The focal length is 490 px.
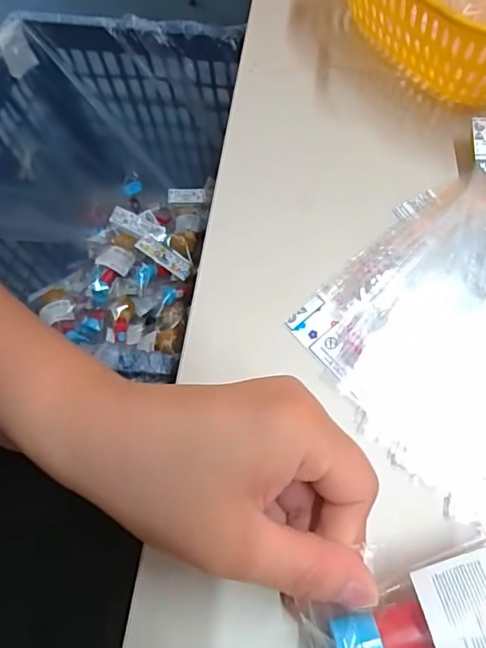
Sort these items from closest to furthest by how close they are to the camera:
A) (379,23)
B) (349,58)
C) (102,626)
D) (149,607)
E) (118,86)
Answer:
(149,607) → (379,23) → (349,58) → (102,626) → (118,86)

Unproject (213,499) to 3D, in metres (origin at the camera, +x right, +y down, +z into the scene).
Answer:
(-0.008, 0.059, 0.177)

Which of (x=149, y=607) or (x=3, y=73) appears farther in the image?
(x=3, y=73)

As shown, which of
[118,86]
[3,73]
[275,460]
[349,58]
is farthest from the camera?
[118,86]

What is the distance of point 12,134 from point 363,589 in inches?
36.49

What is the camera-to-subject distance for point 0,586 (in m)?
0.402

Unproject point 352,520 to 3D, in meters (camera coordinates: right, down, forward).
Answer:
(0.044, 0.074, 0.192)

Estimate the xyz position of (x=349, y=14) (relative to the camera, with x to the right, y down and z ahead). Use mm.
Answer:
(86, -247, 361)

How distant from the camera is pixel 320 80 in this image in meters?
0.341

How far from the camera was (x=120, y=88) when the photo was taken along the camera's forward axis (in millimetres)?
967

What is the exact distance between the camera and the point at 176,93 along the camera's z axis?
0.947 m

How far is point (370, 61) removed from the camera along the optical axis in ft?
1.106

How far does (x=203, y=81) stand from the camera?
0.917 meters

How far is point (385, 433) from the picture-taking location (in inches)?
9.47

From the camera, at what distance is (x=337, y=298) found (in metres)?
0.270

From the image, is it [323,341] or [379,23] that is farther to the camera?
[379,23]

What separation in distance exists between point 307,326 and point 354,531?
109 mm

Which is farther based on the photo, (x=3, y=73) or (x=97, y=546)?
(x=3, y=73)

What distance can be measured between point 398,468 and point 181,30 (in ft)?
2.852

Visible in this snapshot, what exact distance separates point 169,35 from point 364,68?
25.08 inches

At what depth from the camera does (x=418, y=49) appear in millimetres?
287

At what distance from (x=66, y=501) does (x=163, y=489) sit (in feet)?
0.903

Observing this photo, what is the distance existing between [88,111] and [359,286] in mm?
911
